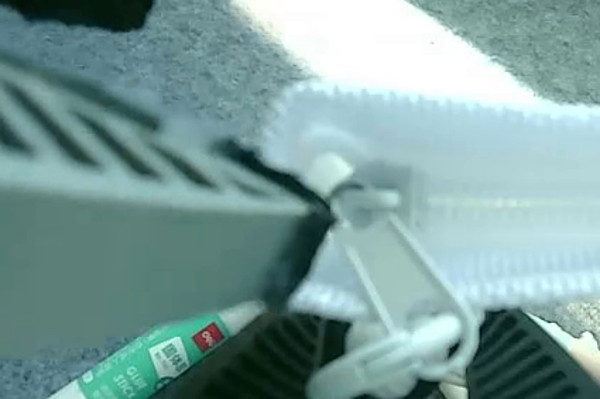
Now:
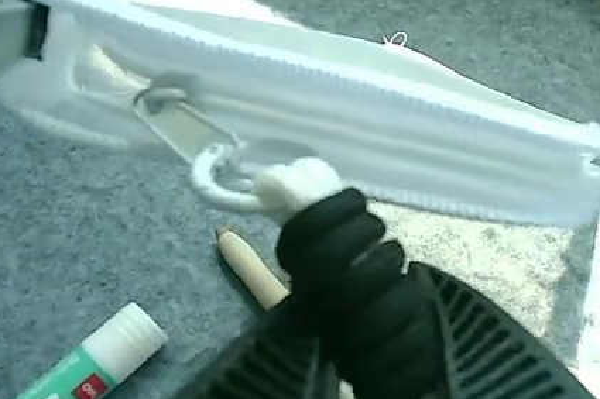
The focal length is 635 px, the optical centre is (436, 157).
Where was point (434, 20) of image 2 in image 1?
[551, 18]
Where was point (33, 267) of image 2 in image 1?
hidden
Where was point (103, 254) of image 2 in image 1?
hidden
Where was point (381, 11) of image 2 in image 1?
[500, 4]
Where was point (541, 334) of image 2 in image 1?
out of view
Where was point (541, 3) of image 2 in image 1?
out of view
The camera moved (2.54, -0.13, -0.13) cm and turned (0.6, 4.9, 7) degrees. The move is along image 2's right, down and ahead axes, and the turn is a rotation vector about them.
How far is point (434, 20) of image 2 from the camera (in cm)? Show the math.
Same point in image 1: (551, 18)
Lens distortion: small
Corrected for the turn = (551, 18) rotated by (-0.6, -4.9, -7) degrees = (478, 17)
Disparity in x = 478 − 434 = 44 px
Pixels from centre = 478 − 436 = 42 px
Depth = (focal length × move right − pixels from centre × move ahead) / disparity = (635 × 2.54 − 42 × (-0.13)) / 44 = (1612.9 − (-5.46)) / 44 = 1618.36 / 44 = 36.8 cm
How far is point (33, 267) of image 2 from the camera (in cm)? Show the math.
Same point in image 1: hidden, so can't triangulate
Depth ≈ 25.3 cm
